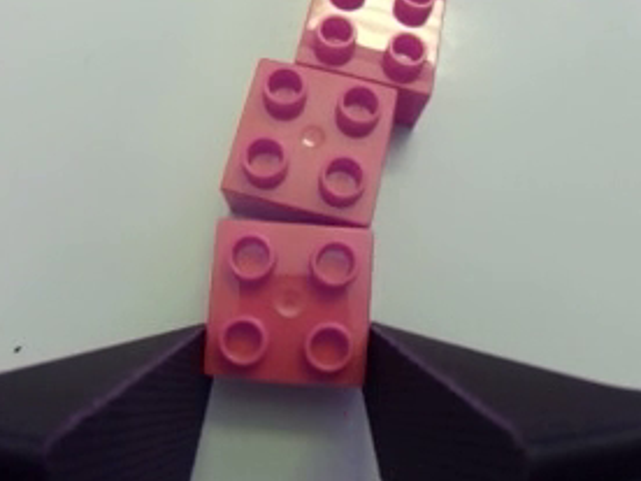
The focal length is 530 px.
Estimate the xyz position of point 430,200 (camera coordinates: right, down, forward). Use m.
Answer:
(0.027, -0.009, 0.125)

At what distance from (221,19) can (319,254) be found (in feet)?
0.247

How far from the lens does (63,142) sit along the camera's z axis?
122mm

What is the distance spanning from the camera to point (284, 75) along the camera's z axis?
101 millimetres

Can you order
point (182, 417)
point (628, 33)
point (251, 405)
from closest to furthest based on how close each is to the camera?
point (182, 417) < point (251, 405) < point (628, 33)

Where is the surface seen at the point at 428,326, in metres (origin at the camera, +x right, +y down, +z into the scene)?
(0.025, 0.020, 0.121)

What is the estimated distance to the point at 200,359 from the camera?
93mm

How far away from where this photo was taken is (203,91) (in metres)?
0.127

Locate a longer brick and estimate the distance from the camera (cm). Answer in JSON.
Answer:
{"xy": [382, 5], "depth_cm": 11.0}

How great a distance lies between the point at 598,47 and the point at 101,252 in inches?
5.95

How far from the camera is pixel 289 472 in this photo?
0.113m

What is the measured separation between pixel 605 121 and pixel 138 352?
133 mm

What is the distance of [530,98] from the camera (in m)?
0.132

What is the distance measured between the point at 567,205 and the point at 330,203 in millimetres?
69

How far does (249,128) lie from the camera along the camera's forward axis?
0.100m

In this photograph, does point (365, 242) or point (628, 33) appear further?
point (628, 33)

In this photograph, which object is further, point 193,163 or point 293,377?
point 193,163

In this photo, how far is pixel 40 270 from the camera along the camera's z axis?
11.7 centimetres
